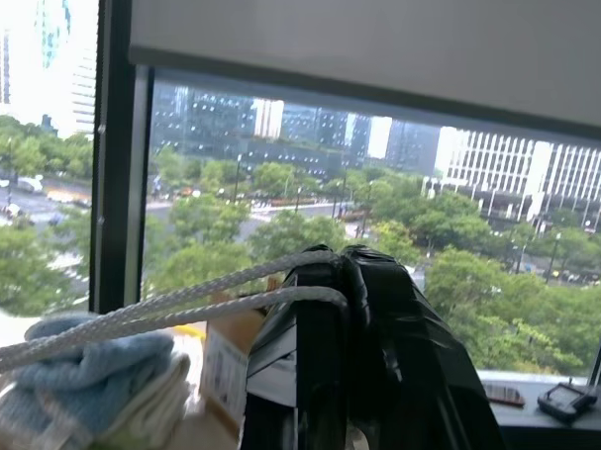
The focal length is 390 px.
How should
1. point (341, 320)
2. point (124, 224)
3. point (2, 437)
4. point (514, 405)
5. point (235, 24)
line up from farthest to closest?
point (514, 405) → point (124, 224) → point (235, 24) → point (2, 437) → point (341, 320)

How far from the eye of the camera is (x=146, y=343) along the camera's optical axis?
38.0cm

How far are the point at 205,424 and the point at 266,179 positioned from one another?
515mm

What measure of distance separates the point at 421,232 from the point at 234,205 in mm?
423

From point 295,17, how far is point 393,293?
0.478 m

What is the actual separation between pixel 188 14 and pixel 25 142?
564 mm

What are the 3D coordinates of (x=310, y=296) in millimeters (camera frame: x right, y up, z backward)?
(2, -12, -68)

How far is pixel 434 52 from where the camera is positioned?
499 mm

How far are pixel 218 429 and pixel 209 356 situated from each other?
78mm

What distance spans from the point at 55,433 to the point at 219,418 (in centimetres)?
15.0

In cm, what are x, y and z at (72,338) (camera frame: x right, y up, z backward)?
(-4.7, -2.4, -7.9)

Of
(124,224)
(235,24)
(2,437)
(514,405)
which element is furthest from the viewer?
(514,405)

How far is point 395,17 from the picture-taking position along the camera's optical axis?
0.484 m

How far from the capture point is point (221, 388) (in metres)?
0.386

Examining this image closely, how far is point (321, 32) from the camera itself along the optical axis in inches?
18.69

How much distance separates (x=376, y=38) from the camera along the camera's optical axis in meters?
0.485

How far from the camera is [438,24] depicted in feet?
1.618

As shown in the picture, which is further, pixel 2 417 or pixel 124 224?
pixel 124 224

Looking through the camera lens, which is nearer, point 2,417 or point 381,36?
point 2,417

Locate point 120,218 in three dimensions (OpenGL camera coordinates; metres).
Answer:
(-0.295, 0.011, -0.630)

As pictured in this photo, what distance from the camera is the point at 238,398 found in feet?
1.208

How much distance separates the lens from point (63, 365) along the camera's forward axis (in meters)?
0.333

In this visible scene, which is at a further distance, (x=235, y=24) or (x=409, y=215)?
(x=409, y=215)
